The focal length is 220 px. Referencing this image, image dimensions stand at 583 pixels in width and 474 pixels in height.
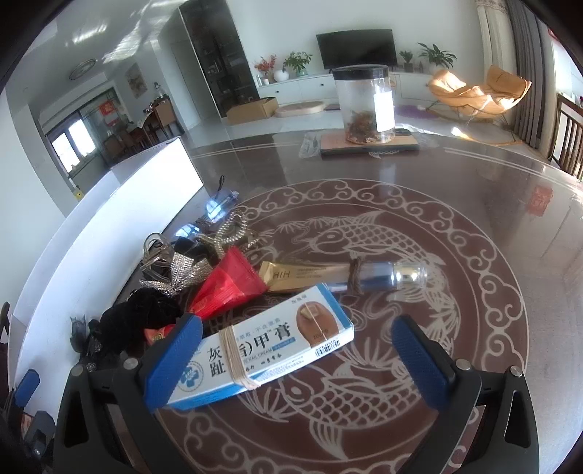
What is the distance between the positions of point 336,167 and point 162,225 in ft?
0.881

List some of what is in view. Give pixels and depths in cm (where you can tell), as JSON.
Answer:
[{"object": "clear jar", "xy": [367, 106]}, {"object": "gold-and-blue tube", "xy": [325, 275], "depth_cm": 16.7}, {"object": "blue-and-white nail cream box", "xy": [269, 350], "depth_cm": 12.9}, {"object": "red packet", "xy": [230, 284], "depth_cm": 16.5}]

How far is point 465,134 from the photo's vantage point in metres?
1.204

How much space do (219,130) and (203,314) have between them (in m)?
3.255

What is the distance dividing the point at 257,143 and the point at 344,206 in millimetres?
299

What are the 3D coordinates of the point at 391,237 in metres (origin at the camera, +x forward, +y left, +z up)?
(0.194, -0.088, 0.012)

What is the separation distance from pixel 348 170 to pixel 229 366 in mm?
265

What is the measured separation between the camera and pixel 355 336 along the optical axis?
14.6 cm

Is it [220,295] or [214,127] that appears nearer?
[220,295]

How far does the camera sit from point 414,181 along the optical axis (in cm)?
23.9

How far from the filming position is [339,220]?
8.80 inches

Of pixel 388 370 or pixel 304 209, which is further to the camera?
pixel 304 209

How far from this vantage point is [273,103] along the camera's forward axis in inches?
93.26

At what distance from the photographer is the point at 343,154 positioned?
0.317 m

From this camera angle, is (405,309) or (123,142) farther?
(123,142)

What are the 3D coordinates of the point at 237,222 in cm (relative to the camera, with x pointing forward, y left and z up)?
(21.1, 5.6, 2.7)

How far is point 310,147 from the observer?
1.133 ft

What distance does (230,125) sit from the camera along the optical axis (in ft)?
8.876
